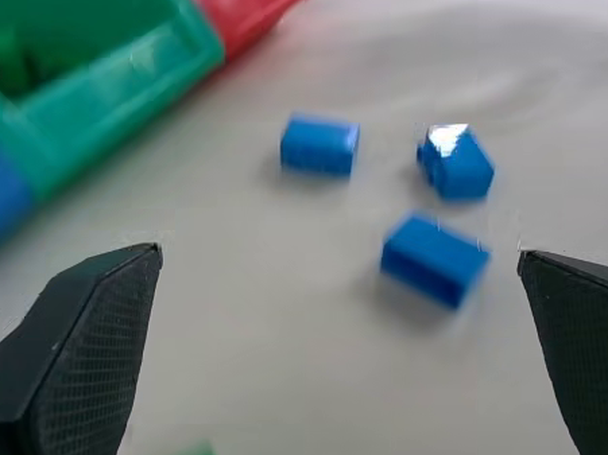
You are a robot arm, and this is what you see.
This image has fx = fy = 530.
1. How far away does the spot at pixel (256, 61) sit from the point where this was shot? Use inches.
11.9 in
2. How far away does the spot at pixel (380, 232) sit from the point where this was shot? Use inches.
7.7 in
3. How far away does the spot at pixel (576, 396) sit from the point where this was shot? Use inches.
3.3 in
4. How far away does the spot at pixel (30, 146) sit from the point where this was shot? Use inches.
7.0 in
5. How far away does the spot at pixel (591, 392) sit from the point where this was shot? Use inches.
3.1 in
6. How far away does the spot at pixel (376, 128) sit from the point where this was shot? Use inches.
9.8 in
